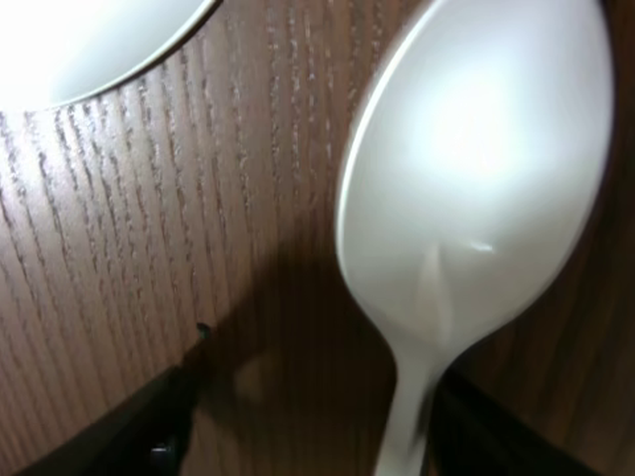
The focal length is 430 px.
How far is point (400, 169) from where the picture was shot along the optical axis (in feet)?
0.24

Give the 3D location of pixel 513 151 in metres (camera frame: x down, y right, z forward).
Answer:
(-0.014, 0.033, 0.072)

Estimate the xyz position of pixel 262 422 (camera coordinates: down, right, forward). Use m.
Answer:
(0.046, -0.014, 0.105)

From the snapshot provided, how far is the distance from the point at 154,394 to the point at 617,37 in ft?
0.32

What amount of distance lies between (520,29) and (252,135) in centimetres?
4.6

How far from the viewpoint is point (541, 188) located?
2.93 inches

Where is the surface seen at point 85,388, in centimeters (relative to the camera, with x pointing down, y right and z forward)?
(3.7, -5.6, 10.2)

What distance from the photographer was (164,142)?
0.08 m

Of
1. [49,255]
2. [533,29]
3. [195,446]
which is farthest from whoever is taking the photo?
[195,446]

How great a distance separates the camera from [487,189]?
74mm

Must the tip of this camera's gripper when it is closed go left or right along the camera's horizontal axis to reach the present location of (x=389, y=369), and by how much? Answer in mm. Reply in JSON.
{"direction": "right", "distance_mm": 20}

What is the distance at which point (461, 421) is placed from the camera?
0.07 m

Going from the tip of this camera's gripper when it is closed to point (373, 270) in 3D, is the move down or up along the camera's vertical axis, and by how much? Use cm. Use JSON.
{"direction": "up", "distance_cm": 2.8}

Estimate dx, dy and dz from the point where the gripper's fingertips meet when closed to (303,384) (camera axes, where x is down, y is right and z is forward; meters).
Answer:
(0.000, 0.001, 0.005)

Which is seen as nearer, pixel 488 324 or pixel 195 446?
pixel 488 324

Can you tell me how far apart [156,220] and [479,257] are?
62 millimetres

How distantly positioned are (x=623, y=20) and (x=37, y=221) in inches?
4.31

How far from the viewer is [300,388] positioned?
100mm

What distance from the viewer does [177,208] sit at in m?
0.08

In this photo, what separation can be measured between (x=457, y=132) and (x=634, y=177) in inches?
1.39

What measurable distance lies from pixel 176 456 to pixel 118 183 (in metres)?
0.06

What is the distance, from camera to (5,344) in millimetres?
97

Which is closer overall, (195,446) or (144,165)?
(144,165)

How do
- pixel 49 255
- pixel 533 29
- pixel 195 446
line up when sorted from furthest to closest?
pixel 195 446 → pixel 49 255 → pixel 533 29

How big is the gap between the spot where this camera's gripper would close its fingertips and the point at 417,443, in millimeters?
31

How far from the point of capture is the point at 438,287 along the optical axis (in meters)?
0.08
